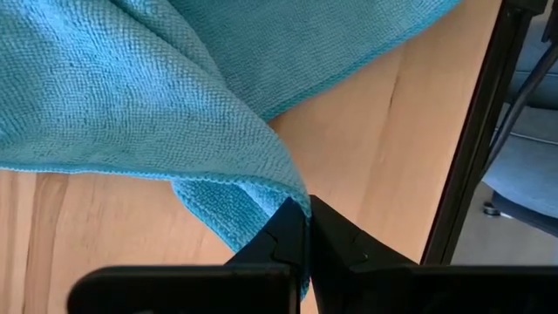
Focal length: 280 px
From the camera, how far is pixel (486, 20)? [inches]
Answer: 6.2 inches
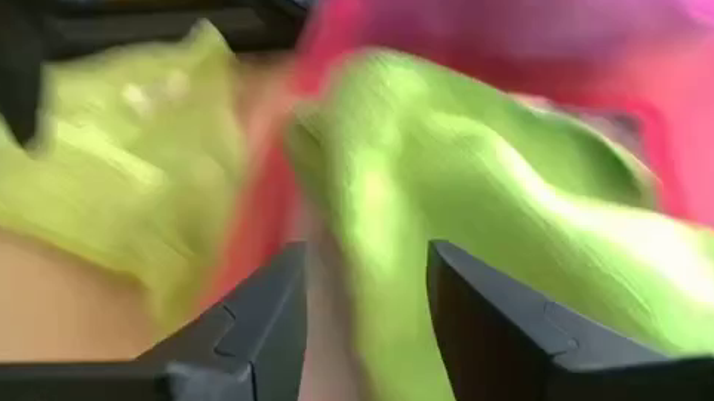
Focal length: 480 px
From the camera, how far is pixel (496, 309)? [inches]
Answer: 2.9 inches
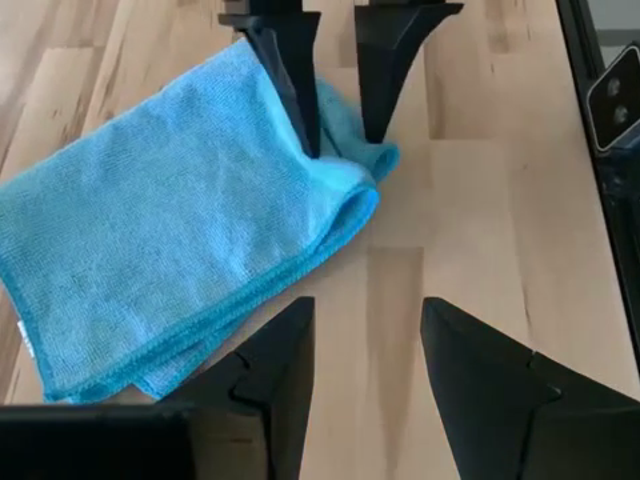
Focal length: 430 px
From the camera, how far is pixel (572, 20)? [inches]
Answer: 11.4 inches
